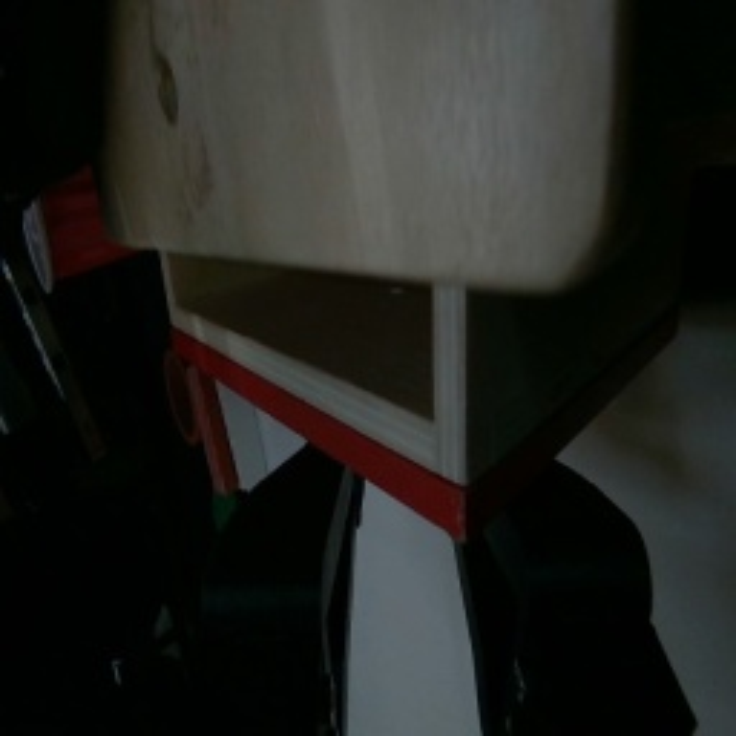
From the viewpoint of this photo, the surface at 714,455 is 13 cm away.
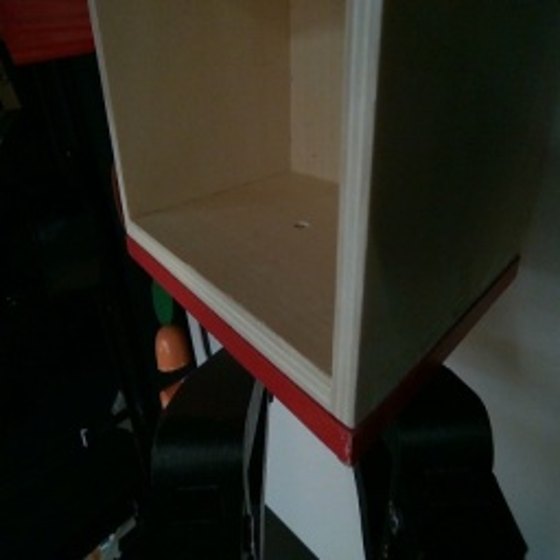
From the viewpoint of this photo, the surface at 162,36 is 13 cm away.
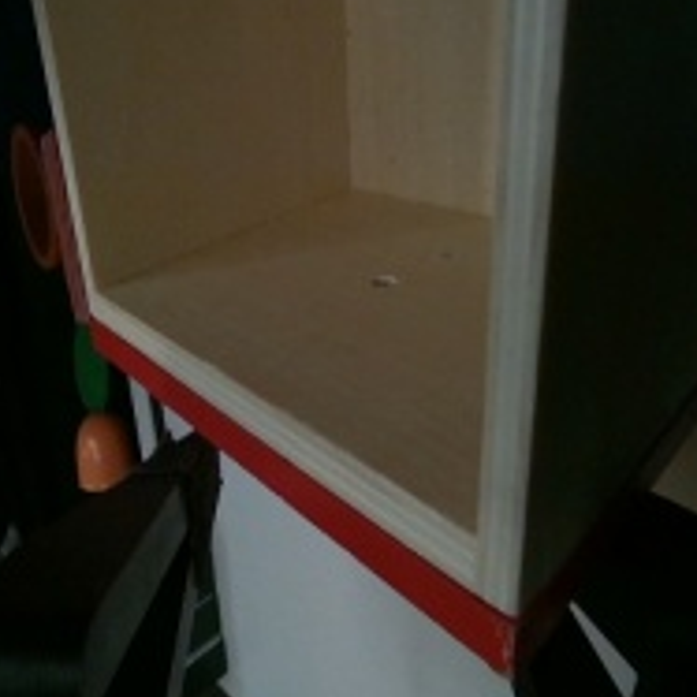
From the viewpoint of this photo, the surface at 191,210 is 15 cm away.
